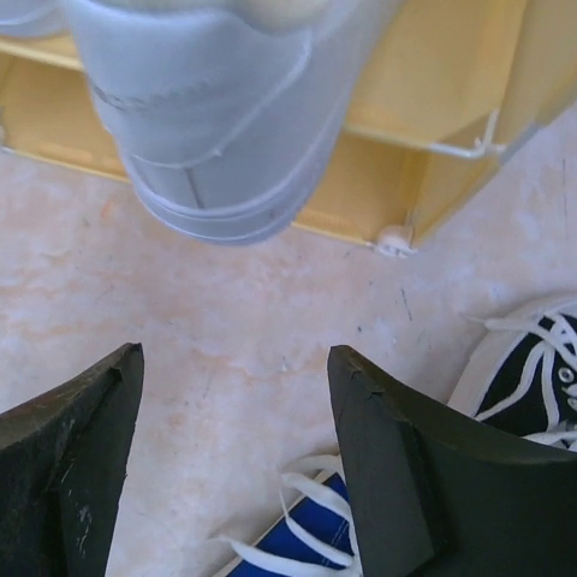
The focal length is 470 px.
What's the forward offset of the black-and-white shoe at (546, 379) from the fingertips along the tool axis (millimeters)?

around 49 millimeters

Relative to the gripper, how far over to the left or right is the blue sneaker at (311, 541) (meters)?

0.04 meters right

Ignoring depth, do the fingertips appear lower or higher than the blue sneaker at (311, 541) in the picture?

higher

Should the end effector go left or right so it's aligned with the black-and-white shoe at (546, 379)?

right

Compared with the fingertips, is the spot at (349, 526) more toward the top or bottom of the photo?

bottom

